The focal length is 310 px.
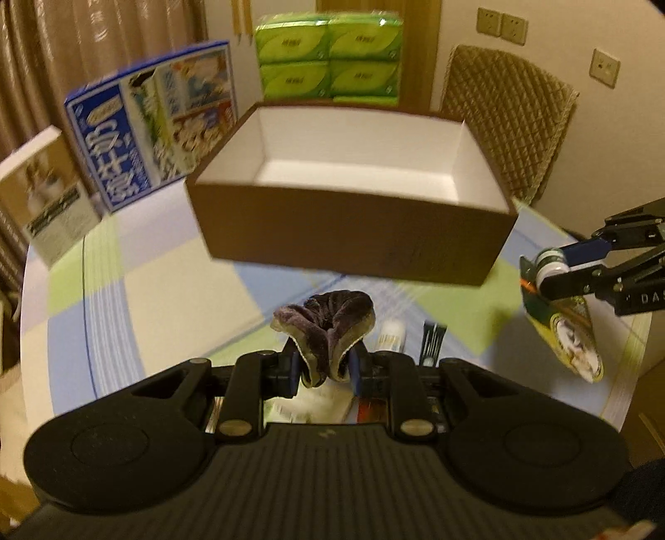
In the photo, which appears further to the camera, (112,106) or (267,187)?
(112,106)

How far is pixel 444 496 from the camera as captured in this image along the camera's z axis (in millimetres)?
39

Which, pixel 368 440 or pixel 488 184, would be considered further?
pixel 488 184

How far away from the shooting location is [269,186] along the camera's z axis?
0.924 feet

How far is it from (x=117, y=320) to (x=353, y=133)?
444mm

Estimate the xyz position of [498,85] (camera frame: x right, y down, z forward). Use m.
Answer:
(0.513, -0.532, 0.703)

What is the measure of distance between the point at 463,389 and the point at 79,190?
55.6cm

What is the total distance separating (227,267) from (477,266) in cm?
29.8

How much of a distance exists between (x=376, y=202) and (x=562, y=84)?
0.772 m

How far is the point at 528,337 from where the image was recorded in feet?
0.965

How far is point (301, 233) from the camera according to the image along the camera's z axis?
1.057 feet

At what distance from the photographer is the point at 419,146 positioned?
1.543ft

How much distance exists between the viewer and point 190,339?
12.08 inches

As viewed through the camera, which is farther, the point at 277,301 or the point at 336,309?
the point at 277,301

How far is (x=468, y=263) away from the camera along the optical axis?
1.042 ft

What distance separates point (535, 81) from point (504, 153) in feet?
0.844

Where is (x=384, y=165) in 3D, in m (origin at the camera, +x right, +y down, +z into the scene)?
(0.102, -0.170, 0.511)

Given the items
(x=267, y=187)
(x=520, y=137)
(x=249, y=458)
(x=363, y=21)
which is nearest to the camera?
(x=249, y=458)

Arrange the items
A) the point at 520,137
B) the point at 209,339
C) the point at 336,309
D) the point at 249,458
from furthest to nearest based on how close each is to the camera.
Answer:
the point at 520,137
the point at 209,339
the point at 336,309
the point at 249,458

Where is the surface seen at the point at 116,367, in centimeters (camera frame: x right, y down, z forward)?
(-23.5, 11.7, 27.5)

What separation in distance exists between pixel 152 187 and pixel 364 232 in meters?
0.404

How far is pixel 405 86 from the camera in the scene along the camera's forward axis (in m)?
0.866

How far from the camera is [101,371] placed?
0.269 meters
